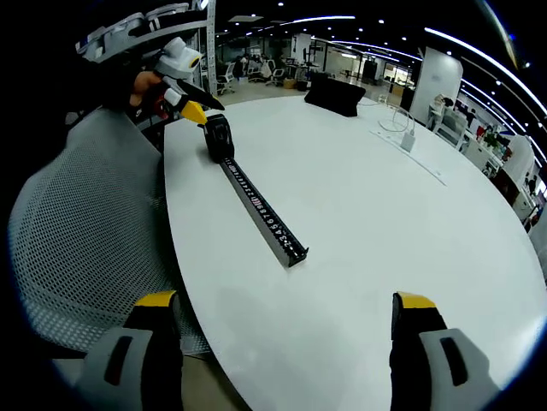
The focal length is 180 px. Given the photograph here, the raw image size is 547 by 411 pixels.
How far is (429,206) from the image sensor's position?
274mm

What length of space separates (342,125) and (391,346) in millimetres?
562

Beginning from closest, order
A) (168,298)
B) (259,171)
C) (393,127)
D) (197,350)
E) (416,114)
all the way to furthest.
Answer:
(168,298) → (197,350) → (259,171) → (393,127) → (416,114)

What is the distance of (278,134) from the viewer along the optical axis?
42.3cm

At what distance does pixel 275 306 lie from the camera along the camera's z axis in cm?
16.8

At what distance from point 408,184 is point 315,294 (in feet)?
1.007

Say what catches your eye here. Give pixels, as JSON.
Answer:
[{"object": "mesh chair", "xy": [85, 240]}]

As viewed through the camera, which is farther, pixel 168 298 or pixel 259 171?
pixel 259 171

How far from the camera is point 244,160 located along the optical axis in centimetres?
34.0

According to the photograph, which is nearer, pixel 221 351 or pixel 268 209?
pixel 221 351

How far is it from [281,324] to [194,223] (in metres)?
0.176

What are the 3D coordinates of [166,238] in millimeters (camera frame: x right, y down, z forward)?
(-184, 45, 249)

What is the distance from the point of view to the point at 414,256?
204 millimetres

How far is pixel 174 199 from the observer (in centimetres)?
26.7

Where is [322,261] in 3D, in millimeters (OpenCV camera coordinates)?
(50, 60, 204)

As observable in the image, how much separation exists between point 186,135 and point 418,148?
0.739 meters

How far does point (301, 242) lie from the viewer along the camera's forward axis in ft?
0.726

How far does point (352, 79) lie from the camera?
4.385 metres
